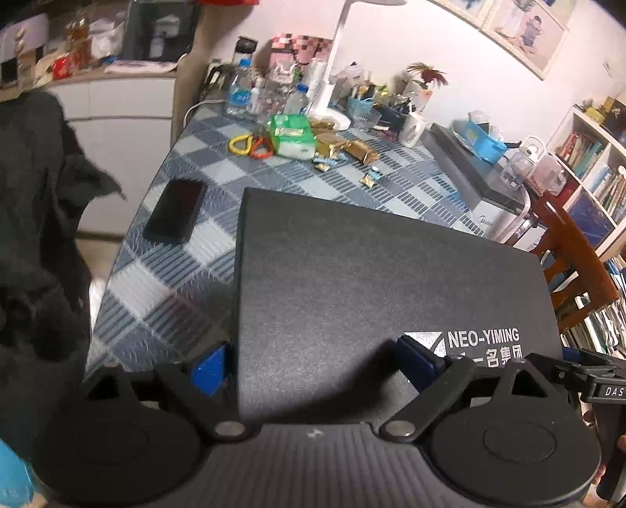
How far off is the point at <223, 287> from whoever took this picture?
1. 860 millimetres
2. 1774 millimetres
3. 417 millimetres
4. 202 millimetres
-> 3.
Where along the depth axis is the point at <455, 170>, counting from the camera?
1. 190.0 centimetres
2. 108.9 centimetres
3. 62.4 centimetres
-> 2.
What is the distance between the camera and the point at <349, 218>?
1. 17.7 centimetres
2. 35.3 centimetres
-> 1.
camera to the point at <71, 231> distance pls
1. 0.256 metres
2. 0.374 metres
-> 2.
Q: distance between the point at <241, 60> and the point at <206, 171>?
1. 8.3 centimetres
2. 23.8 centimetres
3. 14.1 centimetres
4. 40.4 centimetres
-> 4.
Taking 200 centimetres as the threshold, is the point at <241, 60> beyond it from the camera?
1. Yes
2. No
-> 2.
